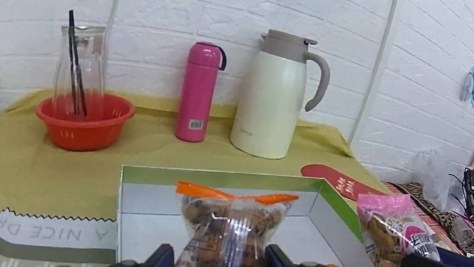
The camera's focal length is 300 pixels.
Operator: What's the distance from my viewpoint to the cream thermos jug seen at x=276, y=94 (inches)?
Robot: 21.9 inches
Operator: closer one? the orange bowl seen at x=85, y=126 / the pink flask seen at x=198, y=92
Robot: The orange bowl
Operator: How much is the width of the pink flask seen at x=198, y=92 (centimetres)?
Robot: 6.4 centimetres
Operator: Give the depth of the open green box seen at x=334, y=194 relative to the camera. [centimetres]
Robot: 38.9 centimetres
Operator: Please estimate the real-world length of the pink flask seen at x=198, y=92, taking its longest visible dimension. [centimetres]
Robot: 20.3 centimetres
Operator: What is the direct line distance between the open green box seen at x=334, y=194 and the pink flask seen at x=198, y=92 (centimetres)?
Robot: 32.2 centimetres
